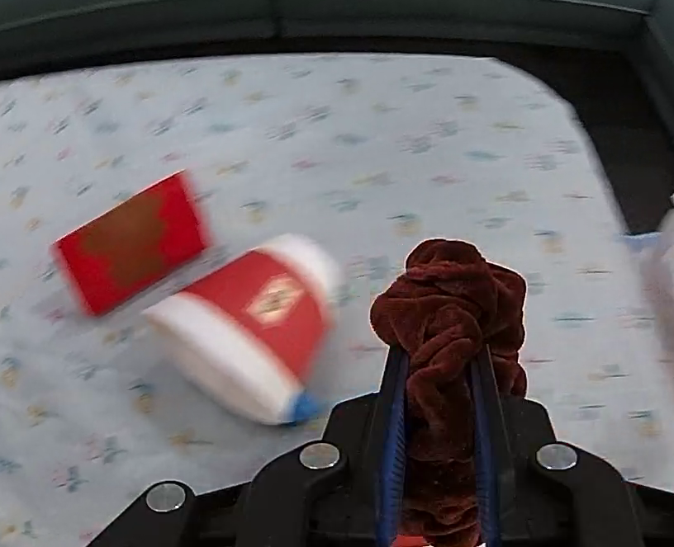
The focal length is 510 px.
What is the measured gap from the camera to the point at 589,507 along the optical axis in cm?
5.9

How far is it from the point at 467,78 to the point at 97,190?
304mm

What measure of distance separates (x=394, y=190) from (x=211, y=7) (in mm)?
563

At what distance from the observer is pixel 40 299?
289 millimetres

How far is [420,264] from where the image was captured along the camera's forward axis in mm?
125

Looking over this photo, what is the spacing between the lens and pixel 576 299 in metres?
0.29

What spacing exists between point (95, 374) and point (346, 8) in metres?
0.67

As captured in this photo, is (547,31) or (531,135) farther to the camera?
(547,31)

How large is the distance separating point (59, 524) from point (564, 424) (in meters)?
0.29

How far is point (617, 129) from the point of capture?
966 mm

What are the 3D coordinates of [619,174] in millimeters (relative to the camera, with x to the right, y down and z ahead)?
(570, -198, 908)

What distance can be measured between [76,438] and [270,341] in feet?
0.44

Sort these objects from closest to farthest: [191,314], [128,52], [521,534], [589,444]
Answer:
1. [521,534]
2. [191,314]
3. [589,444]
4. [128,52]

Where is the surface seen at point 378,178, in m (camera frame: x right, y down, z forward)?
(0.027, -0.063, 0.336)

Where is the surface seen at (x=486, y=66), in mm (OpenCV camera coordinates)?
(125, -179, 400)

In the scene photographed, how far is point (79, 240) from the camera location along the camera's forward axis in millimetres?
253

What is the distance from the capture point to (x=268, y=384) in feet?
0.75

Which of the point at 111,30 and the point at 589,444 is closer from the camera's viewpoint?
the point at 589,444

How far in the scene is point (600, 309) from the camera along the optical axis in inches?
11.36

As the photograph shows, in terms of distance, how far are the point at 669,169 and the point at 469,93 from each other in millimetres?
805

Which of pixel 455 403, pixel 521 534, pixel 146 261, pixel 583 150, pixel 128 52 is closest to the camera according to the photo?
pixel 521 534

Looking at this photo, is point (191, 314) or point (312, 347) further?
point (312, 347)

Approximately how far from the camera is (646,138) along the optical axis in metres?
0.96
